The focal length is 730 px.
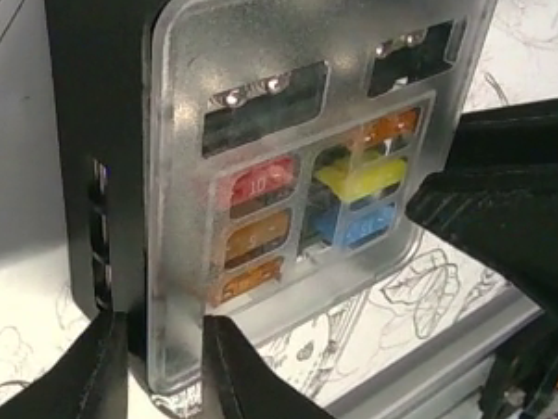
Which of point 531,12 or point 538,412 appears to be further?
point 538,412

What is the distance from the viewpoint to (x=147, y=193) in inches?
4.75

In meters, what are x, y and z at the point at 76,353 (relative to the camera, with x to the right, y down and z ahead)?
(-0.033, 0.023, 0.113)

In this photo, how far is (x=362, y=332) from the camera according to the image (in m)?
0.28

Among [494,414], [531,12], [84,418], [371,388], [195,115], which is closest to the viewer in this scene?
[84,418]

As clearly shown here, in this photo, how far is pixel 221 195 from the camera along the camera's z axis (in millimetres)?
132

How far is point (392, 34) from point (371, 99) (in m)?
0.01

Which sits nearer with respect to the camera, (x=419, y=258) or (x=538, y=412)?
(x=419, y=258)

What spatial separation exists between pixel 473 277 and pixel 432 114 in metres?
0.18

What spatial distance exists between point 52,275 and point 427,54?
0.304 feet

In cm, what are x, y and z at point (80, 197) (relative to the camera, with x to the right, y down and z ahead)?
(-4.0, -0.2, 14.3)

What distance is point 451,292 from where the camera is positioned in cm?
32.4

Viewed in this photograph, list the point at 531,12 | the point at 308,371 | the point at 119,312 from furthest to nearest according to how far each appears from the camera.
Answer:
1. the point at 308,371
2. the point at 531,12
3. the point at 119,312

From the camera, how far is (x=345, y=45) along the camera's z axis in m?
0.13

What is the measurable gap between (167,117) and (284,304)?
6.4 centimetres

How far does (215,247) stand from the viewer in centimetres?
13.8

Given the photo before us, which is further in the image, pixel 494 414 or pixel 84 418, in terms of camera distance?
pixel 494 414

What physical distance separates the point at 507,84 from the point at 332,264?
5.02 inches

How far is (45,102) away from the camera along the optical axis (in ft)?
0.45

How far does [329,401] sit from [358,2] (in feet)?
0.66

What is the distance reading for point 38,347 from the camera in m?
0.17

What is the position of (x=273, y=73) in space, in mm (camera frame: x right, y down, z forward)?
(-1, -23, 125)

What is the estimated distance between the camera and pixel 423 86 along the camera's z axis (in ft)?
0.51
